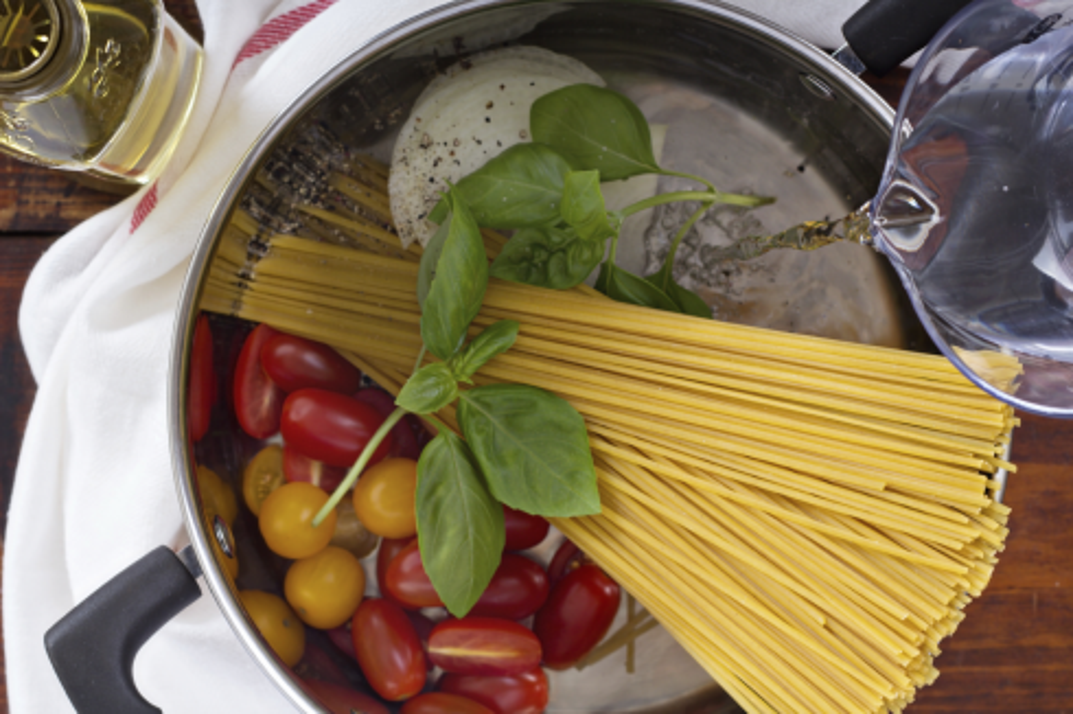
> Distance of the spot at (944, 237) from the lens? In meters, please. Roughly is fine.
0.27 m
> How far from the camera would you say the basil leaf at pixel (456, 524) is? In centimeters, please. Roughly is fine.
28 cm
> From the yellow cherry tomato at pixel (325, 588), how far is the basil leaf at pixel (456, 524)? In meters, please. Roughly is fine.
0.07 m
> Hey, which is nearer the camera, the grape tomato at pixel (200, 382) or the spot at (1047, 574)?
the grape tomato at pixel (200, 382)
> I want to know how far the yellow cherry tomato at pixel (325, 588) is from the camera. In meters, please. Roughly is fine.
0.32 m
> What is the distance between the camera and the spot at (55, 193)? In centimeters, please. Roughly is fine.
34 cm
